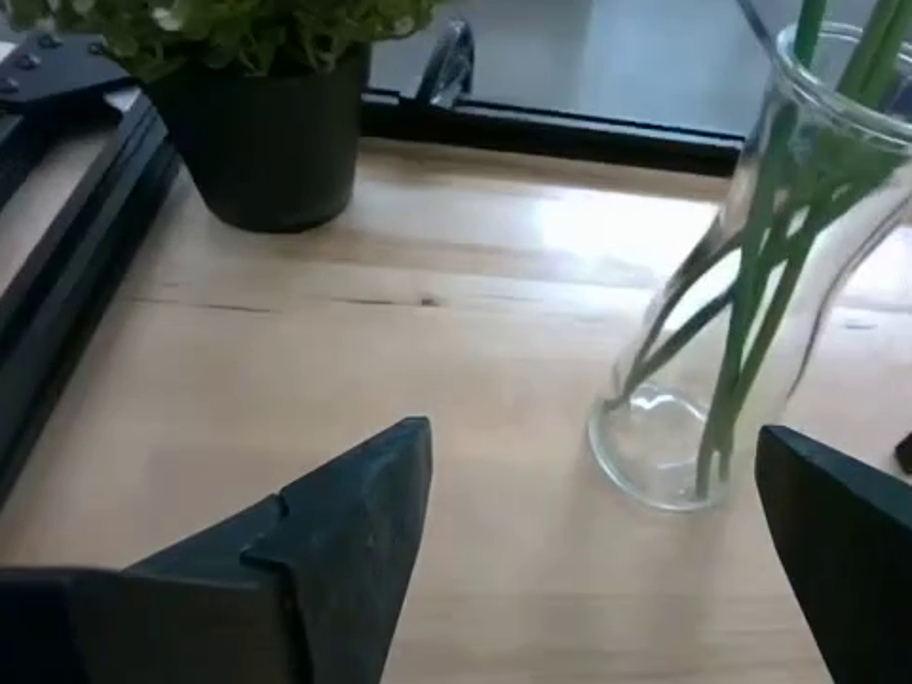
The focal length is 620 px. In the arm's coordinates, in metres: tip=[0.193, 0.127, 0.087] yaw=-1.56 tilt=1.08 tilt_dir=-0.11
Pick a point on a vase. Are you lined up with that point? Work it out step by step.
Vase: pixel (840, 164)
Spot straight below the gripper: (509, 623)
Gap right in the picture: about 0.042 m
Gap up in the picture: about 0.050 m
Picture right, in the arm's axes = (cos(yaw), sin(yaw)) = (cos(-1.56), sin(-1.56)) = (0.011, -1.000)
Picture up, in the arm's axes = (-sin(yaw), cos(yaw)) = (1.000, 0.011)
Move = gap right * picture right + gap up * picture up = 0.042 * (0.011, -1.000) + 0.050 * (1.000, 0.011) = (0.050, -0.041) m
Goal = tip + move = (0.193, 0.127) + (0.050, -0.041) = (0.243, 0.086) m
Length of the move = sqrt(0.050^2 + (-0.041)^2) = 0.065 m
Lined up (within 0.02 m)? 0.065 >= 0.02, so no
